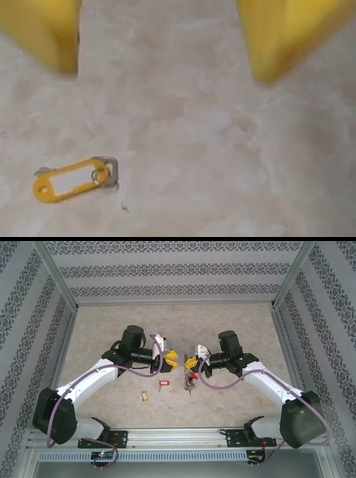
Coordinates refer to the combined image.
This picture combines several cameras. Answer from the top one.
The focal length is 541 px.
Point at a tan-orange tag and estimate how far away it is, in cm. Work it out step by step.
Location: (72, 180)
Opposite edges: (34, 189), (116, 170)
Size in the image = √((116 - 34)² + (189 - 170)²) = 84 px
Real size ≈ 5.4 cm
Distance = focal length × real size / size in the image = 541 × 5.4 / 84 = 34.8 cm
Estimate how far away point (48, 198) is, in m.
0.338
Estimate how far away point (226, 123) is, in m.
0.391
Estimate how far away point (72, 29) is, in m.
0.076
